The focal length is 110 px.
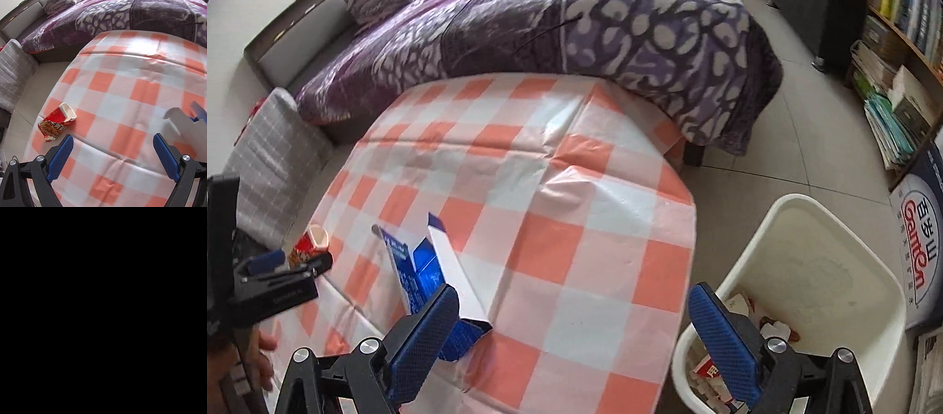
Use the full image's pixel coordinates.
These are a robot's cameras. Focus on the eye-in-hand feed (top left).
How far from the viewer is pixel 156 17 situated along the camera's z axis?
27.2 centimetres

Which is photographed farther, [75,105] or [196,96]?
[75,105]

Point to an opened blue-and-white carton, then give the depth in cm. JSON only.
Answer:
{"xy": [200, 131], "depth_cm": 10.8}

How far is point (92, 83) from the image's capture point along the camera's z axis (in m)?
0.280

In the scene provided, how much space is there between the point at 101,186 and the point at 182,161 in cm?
17.2

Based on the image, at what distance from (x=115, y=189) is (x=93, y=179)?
4.8 cm

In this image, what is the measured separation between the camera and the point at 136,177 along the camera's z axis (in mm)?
157

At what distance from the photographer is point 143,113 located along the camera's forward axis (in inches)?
8.06

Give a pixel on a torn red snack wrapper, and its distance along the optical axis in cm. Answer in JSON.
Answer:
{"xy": [56, 124], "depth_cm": 21.7}

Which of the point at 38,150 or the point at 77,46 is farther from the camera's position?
the point at 77,46

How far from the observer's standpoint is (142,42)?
287 mm

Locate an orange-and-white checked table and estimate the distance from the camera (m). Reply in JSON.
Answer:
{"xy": [133, 88], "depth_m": 0.235}

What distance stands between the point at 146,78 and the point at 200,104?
14.0 cm

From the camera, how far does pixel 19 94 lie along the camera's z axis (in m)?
0.954

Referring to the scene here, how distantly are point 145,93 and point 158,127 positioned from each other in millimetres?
76

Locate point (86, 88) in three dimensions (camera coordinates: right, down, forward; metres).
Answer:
(-0.046, -0.038, 0.280)

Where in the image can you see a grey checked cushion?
(5, 74)

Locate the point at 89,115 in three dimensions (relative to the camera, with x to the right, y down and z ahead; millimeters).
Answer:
(-32, 27, 243)

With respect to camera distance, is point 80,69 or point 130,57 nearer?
point 130,57

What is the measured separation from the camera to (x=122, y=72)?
0.262m

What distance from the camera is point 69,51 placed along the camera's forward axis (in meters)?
0.672
